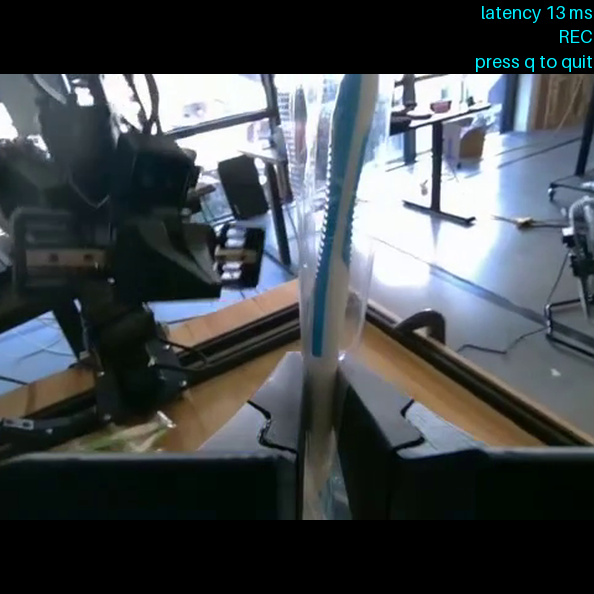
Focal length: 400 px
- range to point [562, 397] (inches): 58.7
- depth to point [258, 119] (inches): 131.7
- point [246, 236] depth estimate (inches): 13.5
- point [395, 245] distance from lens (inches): 108.7
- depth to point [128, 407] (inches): 20.9
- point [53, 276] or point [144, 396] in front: point [53, 276]
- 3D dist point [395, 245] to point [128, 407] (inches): 96.6
